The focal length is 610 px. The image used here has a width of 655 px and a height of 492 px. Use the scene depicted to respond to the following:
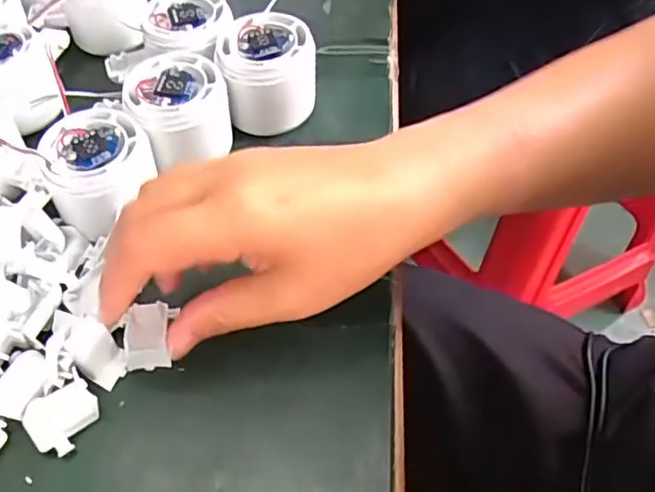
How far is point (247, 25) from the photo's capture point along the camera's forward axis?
0.364m

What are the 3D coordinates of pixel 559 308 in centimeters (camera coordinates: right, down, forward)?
(36.1, 9.9, 103.0)

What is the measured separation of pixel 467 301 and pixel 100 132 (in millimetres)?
309

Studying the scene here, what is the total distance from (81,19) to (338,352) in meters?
0.294

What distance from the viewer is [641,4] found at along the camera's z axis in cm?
68.8

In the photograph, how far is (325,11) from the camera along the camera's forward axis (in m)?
0.460

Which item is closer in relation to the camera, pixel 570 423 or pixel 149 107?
pixel 149 107

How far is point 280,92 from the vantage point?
1.142 feet

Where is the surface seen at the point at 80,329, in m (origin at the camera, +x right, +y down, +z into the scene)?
(-0.117, 0.040, 0.274)

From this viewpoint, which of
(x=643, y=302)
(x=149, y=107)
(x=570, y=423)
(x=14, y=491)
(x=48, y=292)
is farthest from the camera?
(x=643, y=302)

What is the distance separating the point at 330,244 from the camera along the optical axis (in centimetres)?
23.9

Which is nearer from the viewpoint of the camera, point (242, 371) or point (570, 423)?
point (242, 371)

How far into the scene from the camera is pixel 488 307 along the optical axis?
1.630ft

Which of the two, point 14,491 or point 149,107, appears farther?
point 149,107

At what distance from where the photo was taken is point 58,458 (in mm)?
253

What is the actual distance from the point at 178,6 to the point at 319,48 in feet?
0.344

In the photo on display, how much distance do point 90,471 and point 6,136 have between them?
0.184m

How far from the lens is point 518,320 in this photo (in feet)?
1.621

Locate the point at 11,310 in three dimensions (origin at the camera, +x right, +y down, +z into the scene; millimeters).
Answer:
(-150, 31, 270)

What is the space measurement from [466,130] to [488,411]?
235 mm

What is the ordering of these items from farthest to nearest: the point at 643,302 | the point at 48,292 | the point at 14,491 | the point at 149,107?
the point at 643,302
the point at 149,107
the point at 48,292
the point at 14,491

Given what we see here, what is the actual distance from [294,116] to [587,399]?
0.916ft

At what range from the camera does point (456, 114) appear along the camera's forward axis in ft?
0.983
